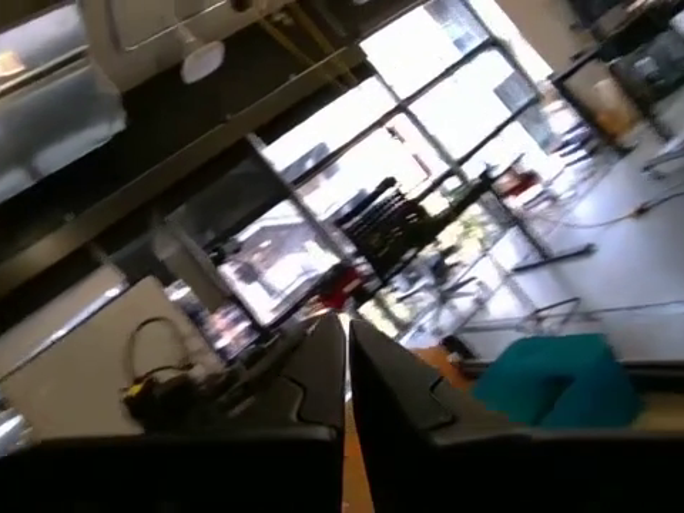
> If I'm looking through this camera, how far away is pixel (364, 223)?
roughly 255.2 cm
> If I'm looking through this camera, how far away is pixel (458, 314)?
roughly 368.5 cm
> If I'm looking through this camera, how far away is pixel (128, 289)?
roughly 312.5 cm
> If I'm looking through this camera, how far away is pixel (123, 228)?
roughly 331.3 cm
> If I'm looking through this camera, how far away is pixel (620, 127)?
roughly 410.9 cm
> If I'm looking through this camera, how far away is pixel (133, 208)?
roughly 323.4 cm
